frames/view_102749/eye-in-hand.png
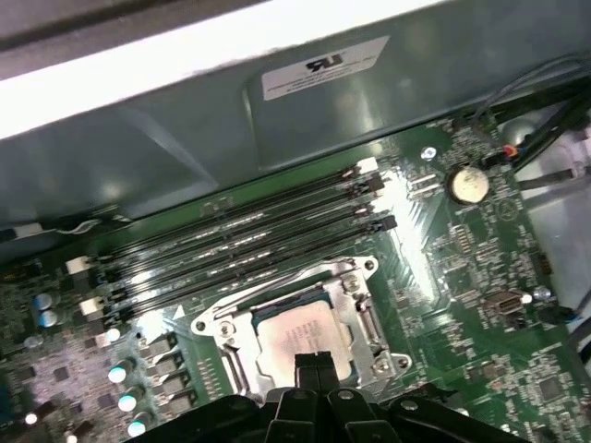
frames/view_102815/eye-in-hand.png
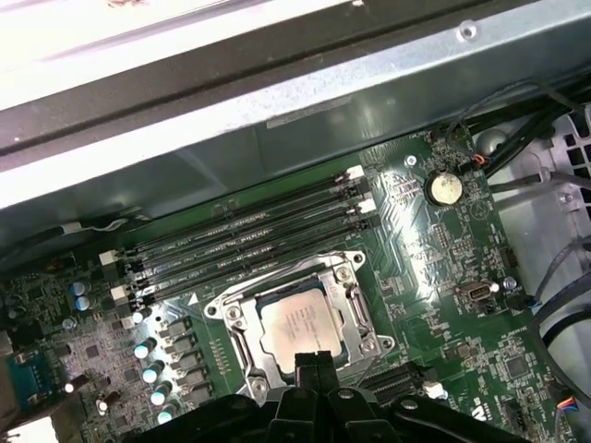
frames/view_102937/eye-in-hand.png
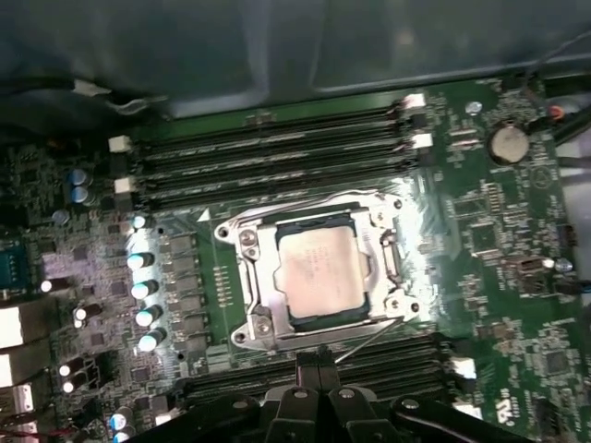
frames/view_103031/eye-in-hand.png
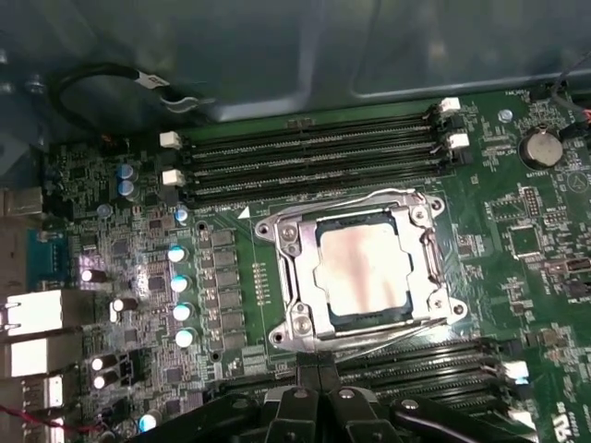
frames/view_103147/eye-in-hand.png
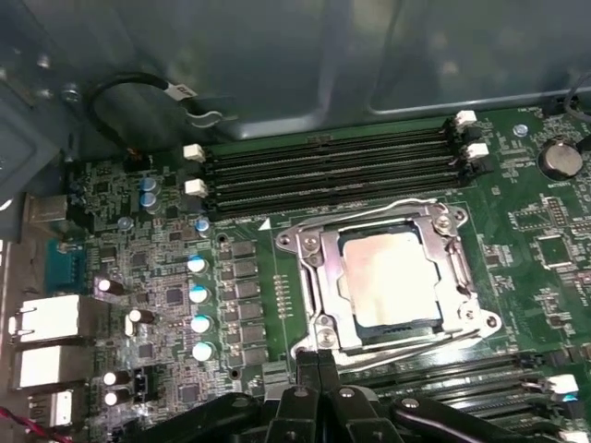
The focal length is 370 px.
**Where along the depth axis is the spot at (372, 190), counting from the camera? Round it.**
20 cm

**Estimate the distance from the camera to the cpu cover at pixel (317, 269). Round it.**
18 cm

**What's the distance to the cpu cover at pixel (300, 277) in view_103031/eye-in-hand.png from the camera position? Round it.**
18 cm

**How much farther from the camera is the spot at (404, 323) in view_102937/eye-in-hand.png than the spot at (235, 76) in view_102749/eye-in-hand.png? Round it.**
12 cm

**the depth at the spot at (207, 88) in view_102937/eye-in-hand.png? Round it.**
17 cm

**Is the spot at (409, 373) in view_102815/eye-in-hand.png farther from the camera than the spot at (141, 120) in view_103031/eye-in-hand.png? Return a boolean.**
True

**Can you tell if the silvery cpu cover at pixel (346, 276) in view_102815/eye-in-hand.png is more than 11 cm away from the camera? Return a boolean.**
True

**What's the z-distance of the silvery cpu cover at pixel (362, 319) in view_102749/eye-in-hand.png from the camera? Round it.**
19 cm

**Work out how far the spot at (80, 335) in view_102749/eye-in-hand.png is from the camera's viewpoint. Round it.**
19 cm

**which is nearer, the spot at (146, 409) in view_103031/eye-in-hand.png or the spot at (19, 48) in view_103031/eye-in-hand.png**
The spot at (19, 48) in view_103031/eye-in-hand.png

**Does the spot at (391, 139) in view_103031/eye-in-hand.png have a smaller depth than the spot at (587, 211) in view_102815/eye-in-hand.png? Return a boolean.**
True

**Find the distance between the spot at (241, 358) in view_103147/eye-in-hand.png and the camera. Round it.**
17 cm

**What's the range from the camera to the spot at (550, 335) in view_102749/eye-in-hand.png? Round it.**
20 cm

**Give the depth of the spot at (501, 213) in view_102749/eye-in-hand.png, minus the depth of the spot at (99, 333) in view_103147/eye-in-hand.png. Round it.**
3 cm

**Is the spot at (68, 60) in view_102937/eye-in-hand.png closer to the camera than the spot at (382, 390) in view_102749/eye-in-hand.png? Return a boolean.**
True

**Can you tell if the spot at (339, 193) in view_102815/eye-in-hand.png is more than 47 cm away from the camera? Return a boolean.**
False

